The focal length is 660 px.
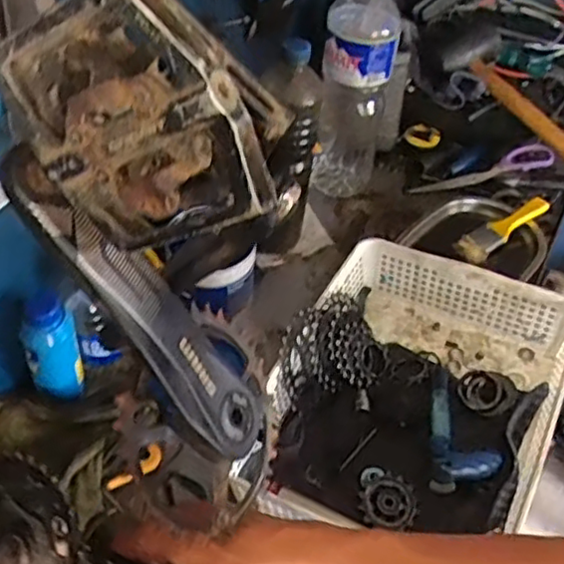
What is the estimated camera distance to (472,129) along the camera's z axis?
100.0cm

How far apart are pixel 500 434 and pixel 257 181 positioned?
476 mm

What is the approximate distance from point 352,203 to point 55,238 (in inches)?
27.01

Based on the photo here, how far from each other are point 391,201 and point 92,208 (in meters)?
0.720

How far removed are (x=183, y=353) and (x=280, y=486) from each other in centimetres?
31.8

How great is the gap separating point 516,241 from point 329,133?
0.962ft

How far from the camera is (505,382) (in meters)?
0.678

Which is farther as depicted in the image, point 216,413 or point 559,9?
point 559,9

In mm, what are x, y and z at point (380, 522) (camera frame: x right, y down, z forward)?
(88, 215, 596)

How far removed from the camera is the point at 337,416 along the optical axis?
26.50 inches

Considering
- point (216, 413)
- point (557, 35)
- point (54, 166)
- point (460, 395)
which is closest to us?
point (54, 166)

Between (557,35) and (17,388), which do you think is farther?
(557,35)

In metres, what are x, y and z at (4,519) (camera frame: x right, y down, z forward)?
(-0.198, 0.169, 0.472)

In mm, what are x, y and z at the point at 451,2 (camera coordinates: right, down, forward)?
(294, -484, 1140)

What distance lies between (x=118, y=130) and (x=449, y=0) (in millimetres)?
1046

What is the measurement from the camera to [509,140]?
982 millimetres

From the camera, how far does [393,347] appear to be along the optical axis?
735 mm

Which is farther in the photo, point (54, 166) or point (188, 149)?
point (54, 166)

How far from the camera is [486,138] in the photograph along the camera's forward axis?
3.260 ft

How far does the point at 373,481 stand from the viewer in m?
0.617

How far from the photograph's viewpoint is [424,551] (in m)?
0.408

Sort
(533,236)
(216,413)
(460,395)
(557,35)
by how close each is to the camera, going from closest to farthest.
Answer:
1. (216,413)
2. (460,395)
3. (533,236)
4. (557,35)

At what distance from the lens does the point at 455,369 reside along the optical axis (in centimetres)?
71.9
